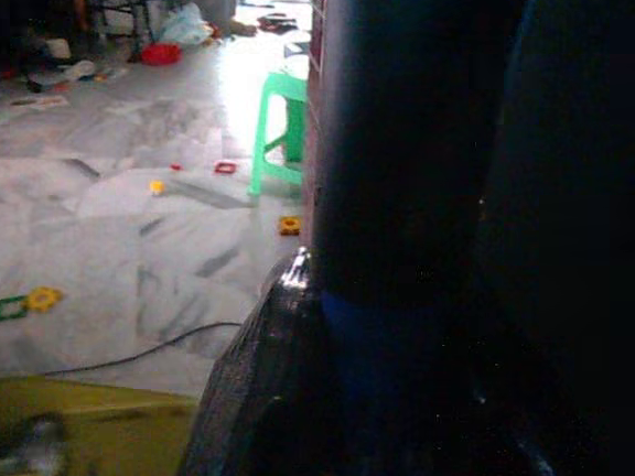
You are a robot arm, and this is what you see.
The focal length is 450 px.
Kindly provide the distance between the spot at pixel column 412, row 303 and the spot at pixel column 65, row 291.
1: 83.7 centimetres 2: 120.9 centimetres
2
In this picture, how far from the camera is the spot at pixel column 461, row 345?
1: 4.1 centimetres 2: 6.5 centimetres
2
Is the spot at pixel column 65, row 291 more in the foreground than the spot at pixel column 409, row 374?
1: No 2: Yes
1
Give me the range from the camera to the spot at pixel column 335, row 316.
1: 6.6 centimetres 2: 2.8 centimetres 3: 4.3 centimetres
1
Tell me the distance between the camera and the spot at pixel column 412, row 303.
1: 6.2 centimetres 2: 3.0 centimetres
1
Between the spot at pixel column 398, row 456 and the spot at pixel column 165, row 279, what's the distance?
1: 80.1 centimetres 2: 55.8 centimetres 3: 38.9 centimetres 4: 115.0 centimetres
4
